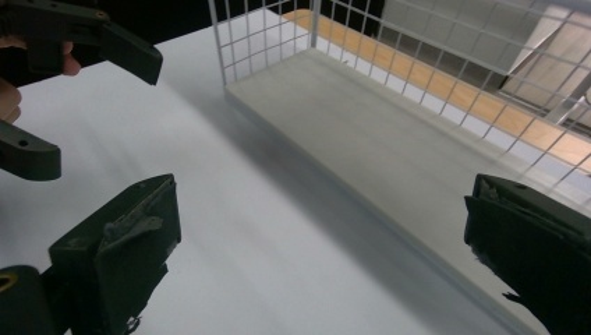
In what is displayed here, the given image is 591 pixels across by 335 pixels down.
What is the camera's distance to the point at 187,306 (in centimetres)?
21.7

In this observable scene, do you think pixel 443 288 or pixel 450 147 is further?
pixel 450 147

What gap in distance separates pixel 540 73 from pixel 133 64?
6.497 feet

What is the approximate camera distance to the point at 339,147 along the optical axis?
304mm

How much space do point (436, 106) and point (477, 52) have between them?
145.8 cm

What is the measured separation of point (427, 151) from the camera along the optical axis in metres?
0.302

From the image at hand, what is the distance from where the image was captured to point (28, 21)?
0.165 meters

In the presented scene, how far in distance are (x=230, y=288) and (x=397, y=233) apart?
0.464 ft

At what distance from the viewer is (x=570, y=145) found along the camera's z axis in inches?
13.14

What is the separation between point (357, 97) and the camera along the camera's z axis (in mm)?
359

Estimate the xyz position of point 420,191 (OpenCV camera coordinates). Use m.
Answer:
(0.112, 0.022, 0.270)

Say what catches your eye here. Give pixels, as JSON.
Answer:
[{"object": "basket", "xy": [266, 42]}]

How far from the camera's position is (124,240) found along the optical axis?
6.3 cm

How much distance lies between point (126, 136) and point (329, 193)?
22.6 cm

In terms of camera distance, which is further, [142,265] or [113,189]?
[113,189]

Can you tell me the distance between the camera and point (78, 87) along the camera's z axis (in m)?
0.379

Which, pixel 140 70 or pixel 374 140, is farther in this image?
pixel 374 140

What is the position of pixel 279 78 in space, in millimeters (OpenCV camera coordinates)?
(-19, -111, 380)
